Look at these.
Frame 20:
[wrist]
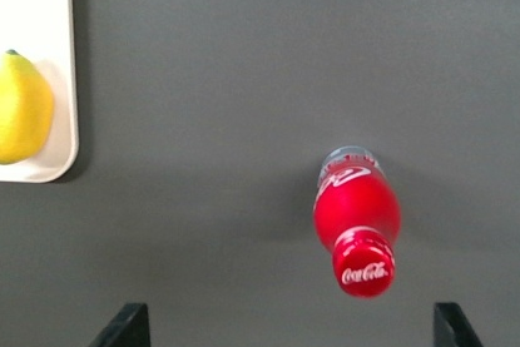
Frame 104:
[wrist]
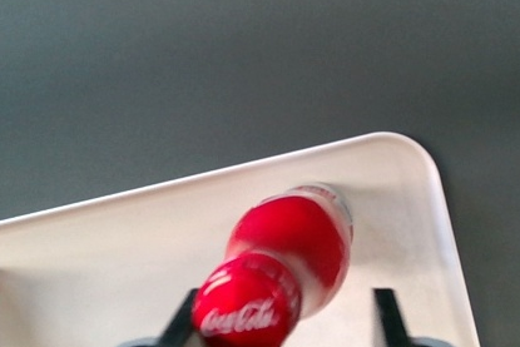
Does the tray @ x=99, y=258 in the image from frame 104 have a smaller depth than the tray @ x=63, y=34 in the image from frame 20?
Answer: yes
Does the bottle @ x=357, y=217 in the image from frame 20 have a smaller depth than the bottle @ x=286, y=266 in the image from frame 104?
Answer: no
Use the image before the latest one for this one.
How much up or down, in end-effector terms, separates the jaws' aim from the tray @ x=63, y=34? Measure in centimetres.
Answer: up by 11.1
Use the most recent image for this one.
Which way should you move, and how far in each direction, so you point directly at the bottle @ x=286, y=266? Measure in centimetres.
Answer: right by 0.1, then up by 2.1
